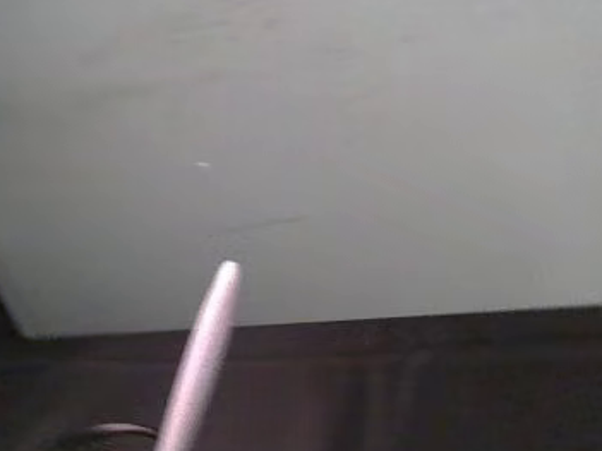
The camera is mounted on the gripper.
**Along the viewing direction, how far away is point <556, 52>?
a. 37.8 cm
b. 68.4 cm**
b

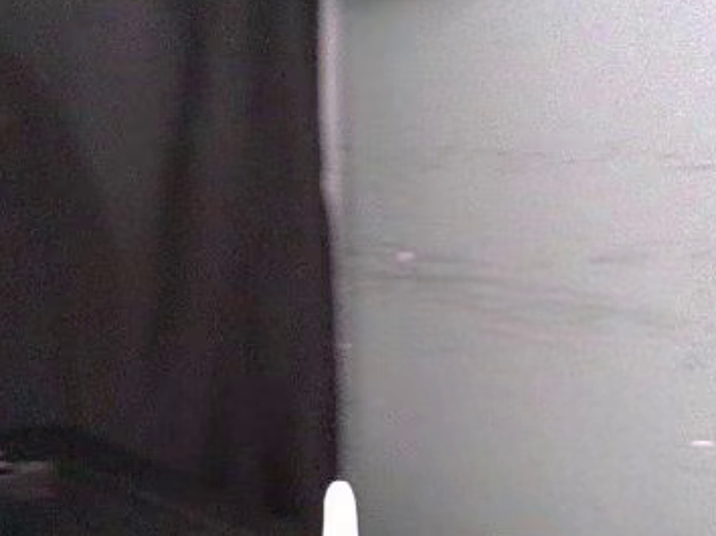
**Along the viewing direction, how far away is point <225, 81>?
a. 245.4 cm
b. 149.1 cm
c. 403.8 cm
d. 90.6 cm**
d

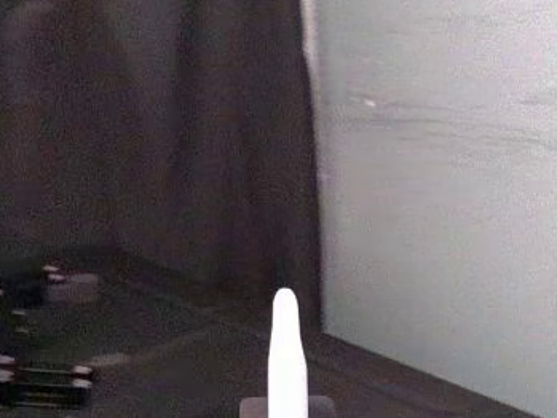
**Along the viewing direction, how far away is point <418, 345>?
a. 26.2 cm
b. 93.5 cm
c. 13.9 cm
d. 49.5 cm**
b

